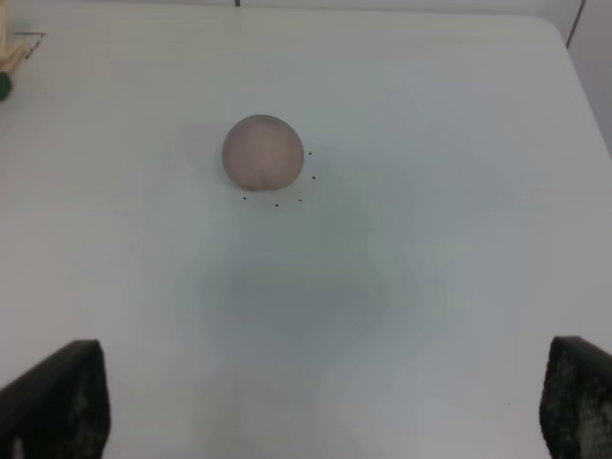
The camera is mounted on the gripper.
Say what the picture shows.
The picture shows a rounded pinkish-brown object on a white surface, seen from above between two dark gripper fingers.

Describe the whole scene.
A plain white surface fills most of the view, with a single rounded pinkish-brown object on it and a few small dark specks nearby. Dark gripper fingers show at the lower left and lower right corners. Part of something tan and dark green is visible at the upper left edge.

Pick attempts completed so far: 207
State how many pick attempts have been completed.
207 pick attempts have been completed so far.

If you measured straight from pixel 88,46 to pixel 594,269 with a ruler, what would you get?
about 55.5 centimetres

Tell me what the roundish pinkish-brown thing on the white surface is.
It is a smooth, roundish pinkish-brown object with one flatter side, though exactly what it is isn't clear.

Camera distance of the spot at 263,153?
about 46.2 centimetres

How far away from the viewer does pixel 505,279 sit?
about 44.1 centimetres

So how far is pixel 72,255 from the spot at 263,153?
about 16.9 centimetres

